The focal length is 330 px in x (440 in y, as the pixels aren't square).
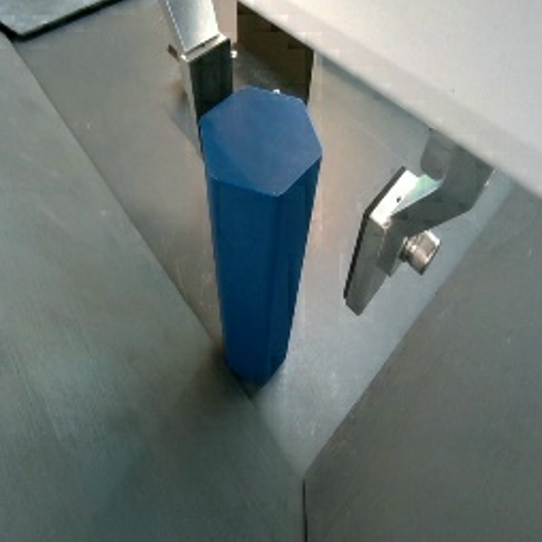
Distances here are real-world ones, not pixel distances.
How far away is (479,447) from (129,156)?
1.101 ft

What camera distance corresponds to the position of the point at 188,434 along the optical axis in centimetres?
17.6

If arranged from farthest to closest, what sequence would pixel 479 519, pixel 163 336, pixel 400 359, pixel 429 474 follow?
pixel 400 359 → pixel 163 336 → pixel 429 474 → pixel 479 519

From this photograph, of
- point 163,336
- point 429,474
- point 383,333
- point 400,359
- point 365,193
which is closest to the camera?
point 429,474

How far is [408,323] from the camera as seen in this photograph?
0.891ft

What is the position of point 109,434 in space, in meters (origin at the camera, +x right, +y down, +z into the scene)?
(-0.073, 0.056, 0.148)

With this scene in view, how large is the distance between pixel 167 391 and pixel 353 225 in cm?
20.3

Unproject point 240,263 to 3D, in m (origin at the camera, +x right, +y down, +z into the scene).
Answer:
(-0.014, -0.003, 0.151)

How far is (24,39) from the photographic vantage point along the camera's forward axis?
412mm

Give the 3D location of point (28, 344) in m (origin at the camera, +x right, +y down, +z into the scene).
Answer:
(-0.113, 0.026, 0.152)

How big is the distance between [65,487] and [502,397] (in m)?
0.207

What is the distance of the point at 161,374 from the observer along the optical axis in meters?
0.191

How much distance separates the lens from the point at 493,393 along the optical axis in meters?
0.181

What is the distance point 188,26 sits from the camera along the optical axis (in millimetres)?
131

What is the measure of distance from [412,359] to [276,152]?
0.164 m

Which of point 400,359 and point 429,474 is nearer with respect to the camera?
point 429,474

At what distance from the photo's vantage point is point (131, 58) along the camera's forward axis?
1.334 ft

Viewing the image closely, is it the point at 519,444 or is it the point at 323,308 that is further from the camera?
the point at 323,308

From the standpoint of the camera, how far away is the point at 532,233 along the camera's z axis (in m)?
0.265

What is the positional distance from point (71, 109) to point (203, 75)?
30.2 cm

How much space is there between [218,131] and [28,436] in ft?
0.385

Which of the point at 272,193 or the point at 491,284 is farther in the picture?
the point at 491,284

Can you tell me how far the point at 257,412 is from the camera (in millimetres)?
230
